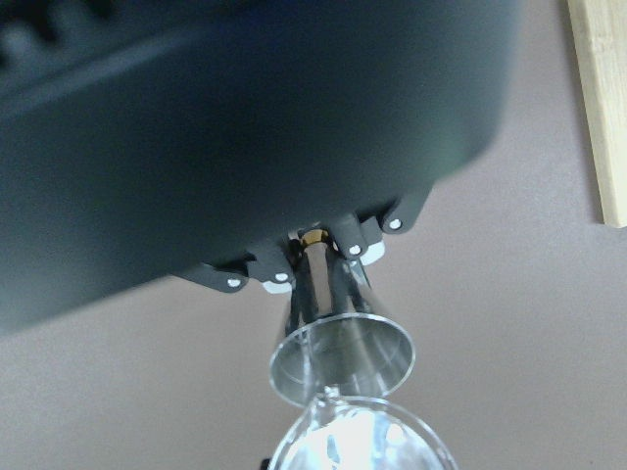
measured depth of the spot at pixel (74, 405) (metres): 0.366
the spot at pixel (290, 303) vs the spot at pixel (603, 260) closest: spot at pixel (290, 303)
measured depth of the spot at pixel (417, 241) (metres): 0.365
